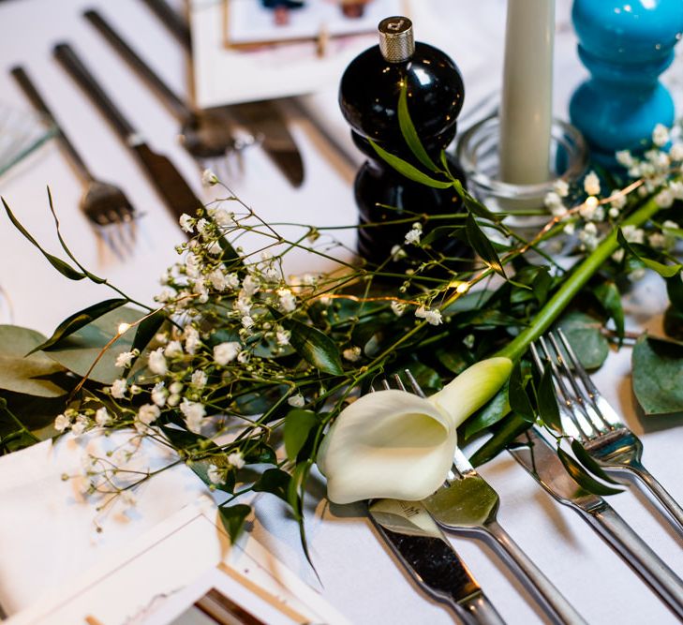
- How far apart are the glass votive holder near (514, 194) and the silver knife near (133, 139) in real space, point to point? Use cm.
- That's roughly 24.5 centimeters.
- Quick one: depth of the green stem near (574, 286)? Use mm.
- Maybe 539 millimeters.
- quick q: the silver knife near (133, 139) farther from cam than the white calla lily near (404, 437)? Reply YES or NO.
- YES
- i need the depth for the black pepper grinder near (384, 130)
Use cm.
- I'd estimate 51.6 centimeters.
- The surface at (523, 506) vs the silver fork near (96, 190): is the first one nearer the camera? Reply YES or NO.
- YES
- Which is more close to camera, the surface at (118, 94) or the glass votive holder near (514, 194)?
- The nearer one is the glass votive holder near (514, 194).
